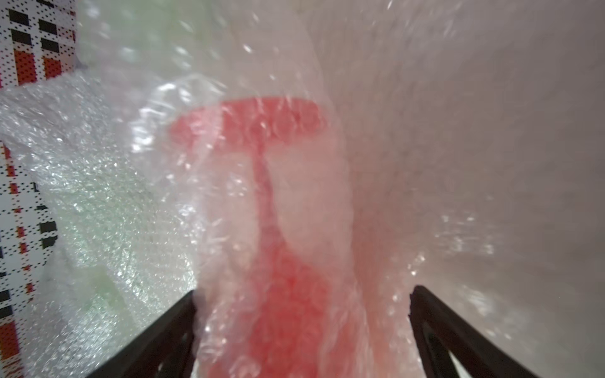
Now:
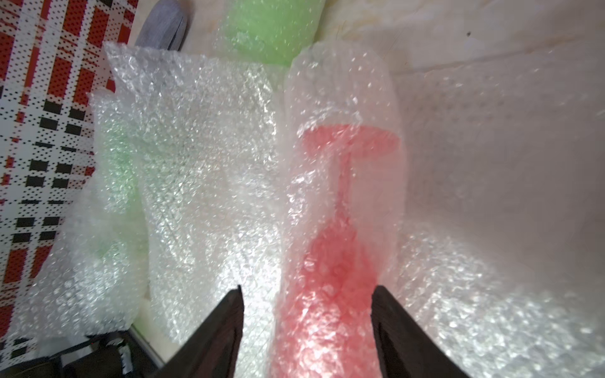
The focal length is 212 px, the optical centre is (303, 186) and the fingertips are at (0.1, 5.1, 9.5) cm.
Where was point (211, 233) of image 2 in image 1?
[163, 276]
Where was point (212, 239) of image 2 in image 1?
[166, 281]
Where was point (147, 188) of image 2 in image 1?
[92, 241]
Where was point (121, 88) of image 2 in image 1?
[13, 144]
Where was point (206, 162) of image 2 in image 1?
[137, 197]
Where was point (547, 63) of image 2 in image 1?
out of view
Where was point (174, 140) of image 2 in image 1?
[99, 182]
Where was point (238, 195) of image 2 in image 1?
[177, 227]
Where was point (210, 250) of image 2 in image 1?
[168, 292]
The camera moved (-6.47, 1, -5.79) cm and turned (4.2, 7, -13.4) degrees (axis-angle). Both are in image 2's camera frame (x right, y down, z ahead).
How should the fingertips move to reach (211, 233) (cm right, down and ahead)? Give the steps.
In image 1: (163, 276)
Lens distortion: small
With the camera's turn undone = (163, 276) rotated by (-4.2, -7, 13.4) degrees = (95, 262)
Disparity in x = 95 - 211 = -116 px
Pixels from centre = 95 - 303 = -208 px
Depth = (focal length * move right - pixels from centre * move ahead) / disparity = (212 * (-6.47) - (-208) * (-5.79)) / (-116) = (-1371.64 - 1204.32) / (-116) = -2575.96 / (-116) = 22.2 cm
Right of the camera ≈ -9.7 cm
Down from the camera ≈ 4.7 cm
From the fingertips = (right, down, depth) - fingertips = (-9.7, 4.7, 22.2) - (0.1, 5.1, 9.5) = (-9.8, -0.4, 12.7) cm
Between the fingers? no
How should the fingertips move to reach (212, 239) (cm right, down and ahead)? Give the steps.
In image 1: (166, 281)
Lens distortion: small
With the camera's turn undone = (166, 281) rotated by (-4.2, -7, 13.4) degrees = (97, 268)
Disparity in x = 97 - 212 = -115 px
Pixels from centre = 97 - 303 = -206 px
Depth = (focal length * move right - pixels from centre * move ahead) / disparity = (212 * (-6.47) - (-206) * (-5.79)) / (-115) = (-1371.64 - 1192.74) / (-115) = -2564.38 / (-115) = 22.3 cm
Right of the camera ≈ -9.6 cm
Down from the camera ≈ 5.2 cm
From the fingertips = (right, down, depth) - fingertips = (-9.6, 5.2, 22.3) - (0.1, 5.1, 9.5) = (-9.7, 0.1, 12.8) cm
Between the fingers? no
